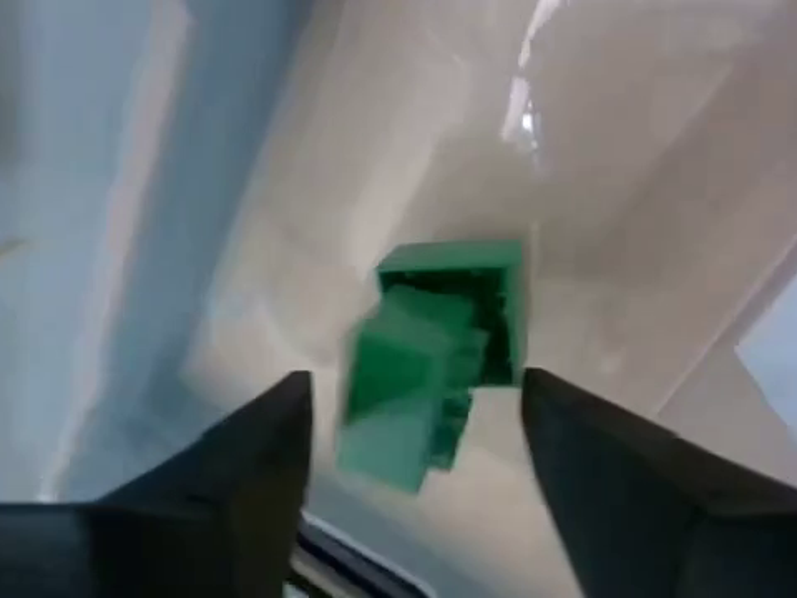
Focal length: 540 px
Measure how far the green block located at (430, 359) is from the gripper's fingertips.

0.013 m.

